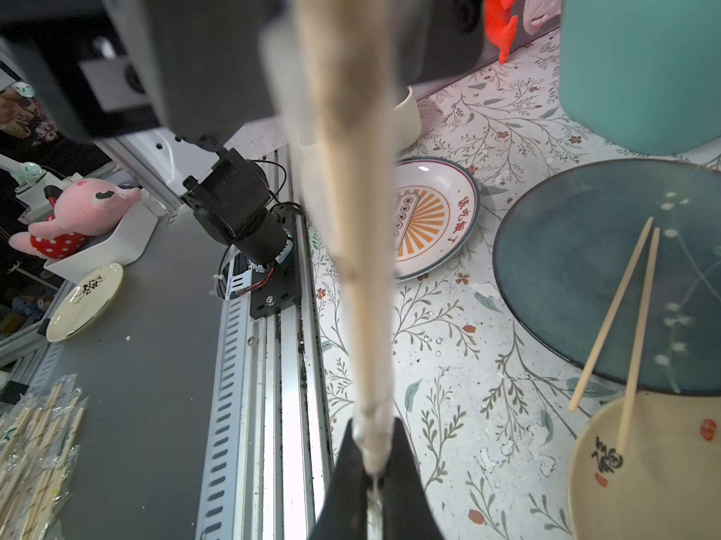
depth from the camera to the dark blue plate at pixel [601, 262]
Roughly 259 millimetres

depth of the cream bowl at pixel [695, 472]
Roughly 175 millimetres

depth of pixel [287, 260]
Roughly 429 millimetres

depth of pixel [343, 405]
Roughly 291 millimetres

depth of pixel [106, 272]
Roughly 610 millimetres

